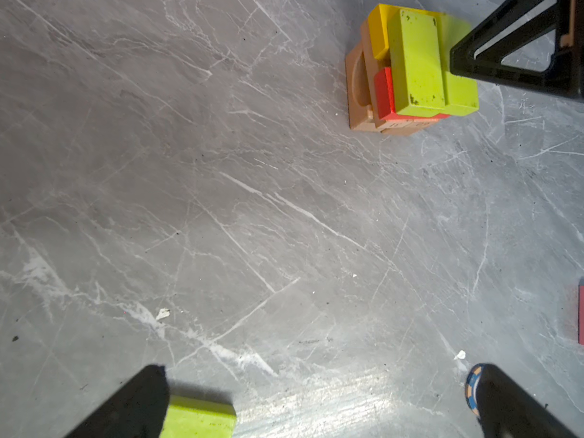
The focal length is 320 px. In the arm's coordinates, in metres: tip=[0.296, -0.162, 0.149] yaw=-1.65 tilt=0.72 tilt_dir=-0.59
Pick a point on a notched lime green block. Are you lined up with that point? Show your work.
Notched lime green block: pixel (463, 104)
Where the gripper would land if lowered straight down: (238, 310)
Offset right in the picture: about 0.131 m
Offset up in the picture: about 0.128 m
Picture right, in the arm's axes = (cos(yaw), sin(yaw)) = (cos(-1.65), sin(-1.65)) = (-0.079, -0.997)
Picture up, in the arm's axes = (-sin(yaw), cos(yaw)) = (0.997, -0.079)
Move = offset right * picture right + offset up * picture up = 0.131 * (-0.079, -0.997) + 0.128 * (0.997, -0.079) = (0.117, -0.141) m
Target = tip + move = (0.296, -0.162) + (0.117, -0.141) = (0.413, -0.303) m
Length of the move = sqrt(0.117^2 + (-0.141)^2) = 0.183 m
Lined up (within 0.02 m)? 0.183 >= 0.02, so no
